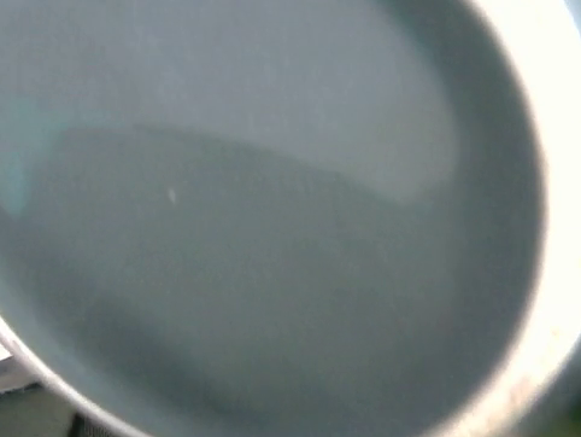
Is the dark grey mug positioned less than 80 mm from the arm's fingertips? no
